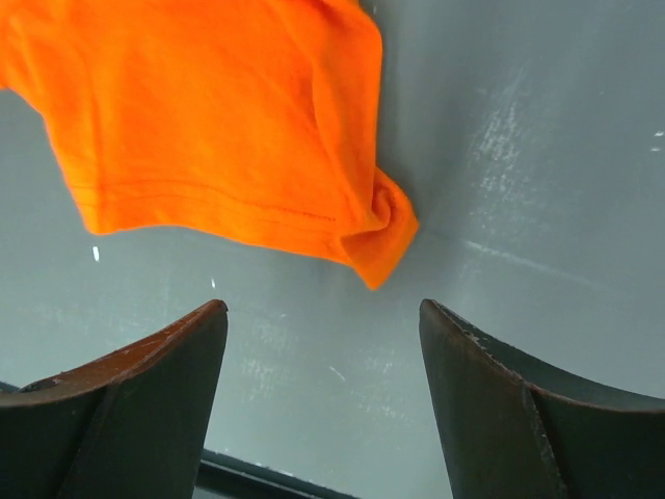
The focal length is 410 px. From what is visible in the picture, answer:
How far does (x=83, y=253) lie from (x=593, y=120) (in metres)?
0.230

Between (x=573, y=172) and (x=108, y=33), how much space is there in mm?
179

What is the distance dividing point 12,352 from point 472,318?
0.265 m

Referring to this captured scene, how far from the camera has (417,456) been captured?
22.8cm

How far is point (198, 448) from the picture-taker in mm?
119

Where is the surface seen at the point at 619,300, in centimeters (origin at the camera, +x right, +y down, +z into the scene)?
(12.2, 2.0, 17.0)

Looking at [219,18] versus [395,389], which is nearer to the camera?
[219,18]

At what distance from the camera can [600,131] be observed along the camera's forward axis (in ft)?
0.471

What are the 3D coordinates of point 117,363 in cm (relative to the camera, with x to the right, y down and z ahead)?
(-4.7, 2.4, 8.8)

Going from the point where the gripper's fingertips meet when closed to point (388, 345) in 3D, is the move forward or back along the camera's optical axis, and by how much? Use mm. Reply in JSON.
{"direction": "forward", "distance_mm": 50}

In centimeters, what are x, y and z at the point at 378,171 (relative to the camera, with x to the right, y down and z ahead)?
(1.8, -3.2, 15.9)

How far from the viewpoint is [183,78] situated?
0.153 metres

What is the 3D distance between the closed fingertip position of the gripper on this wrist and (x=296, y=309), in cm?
5.1

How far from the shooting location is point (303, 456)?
0.243 metres

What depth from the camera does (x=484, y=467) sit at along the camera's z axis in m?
0.089

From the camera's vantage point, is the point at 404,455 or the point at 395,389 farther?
the point at 404,455

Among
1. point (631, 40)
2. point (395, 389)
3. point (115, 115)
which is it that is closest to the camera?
point (631, 40)

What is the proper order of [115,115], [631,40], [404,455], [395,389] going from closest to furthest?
[631,40], [115,115], [395,389], [404,455]

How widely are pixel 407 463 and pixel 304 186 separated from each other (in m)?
0.171

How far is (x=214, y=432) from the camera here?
9.69 inches

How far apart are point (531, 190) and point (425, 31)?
0.071m

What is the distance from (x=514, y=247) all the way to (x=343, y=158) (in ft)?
0.262

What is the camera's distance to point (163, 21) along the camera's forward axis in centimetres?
14.5

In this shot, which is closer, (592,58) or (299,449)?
(592,58)

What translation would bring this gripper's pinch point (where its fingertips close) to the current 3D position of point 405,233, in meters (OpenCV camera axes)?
(0.034, -0.028, 0.018)

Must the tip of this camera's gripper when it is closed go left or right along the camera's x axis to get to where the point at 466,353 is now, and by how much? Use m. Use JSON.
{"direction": "right", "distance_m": 0.037}

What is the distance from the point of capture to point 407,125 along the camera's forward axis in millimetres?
153
